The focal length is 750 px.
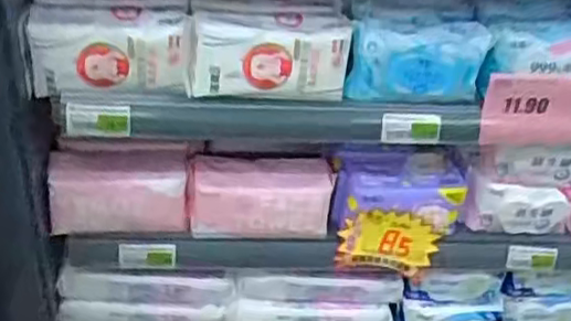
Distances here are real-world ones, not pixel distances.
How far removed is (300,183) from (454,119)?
0.759 feet

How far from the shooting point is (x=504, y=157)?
1.06m

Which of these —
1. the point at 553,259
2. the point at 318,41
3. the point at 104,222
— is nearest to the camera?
the point at 318,41

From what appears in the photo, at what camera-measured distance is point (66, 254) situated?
3.579ft

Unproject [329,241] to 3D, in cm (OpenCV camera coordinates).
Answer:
(6.5, 11.9, 111.1)

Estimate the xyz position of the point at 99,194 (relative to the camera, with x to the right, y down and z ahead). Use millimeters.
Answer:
(-256, 47, 1032)

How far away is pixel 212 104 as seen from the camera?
3.133ft

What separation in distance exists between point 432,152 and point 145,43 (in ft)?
1.48

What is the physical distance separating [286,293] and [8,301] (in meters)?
0.42

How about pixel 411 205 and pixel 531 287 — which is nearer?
pixel 411 205

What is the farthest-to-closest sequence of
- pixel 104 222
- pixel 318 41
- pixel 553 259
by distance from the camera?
pixel 553 259 > pixel 104 222 > pixel 318 41

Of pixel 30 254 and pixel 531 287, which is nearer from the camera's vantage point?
pixel 30 254

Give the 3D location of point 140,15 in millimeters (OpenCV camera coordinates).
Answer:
(-181, -181, 940)

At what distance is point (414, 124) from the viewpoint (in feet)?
3.29

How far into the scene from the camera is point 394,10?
1.01 metres

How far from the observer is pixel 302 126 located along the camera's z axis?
981 millimetres

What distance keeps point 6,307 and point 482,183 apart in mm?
734

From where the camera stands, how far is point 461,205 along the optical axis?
3.640ft

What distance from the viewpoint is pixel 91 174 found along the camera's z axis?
3.523 feet

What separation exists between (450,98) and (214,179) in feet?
1.10

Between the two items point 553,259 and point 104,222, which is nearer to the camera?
point 104,222

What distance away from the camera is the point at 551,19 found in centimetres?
97.0

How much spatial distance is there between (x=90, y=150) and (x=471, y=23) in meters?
0.55
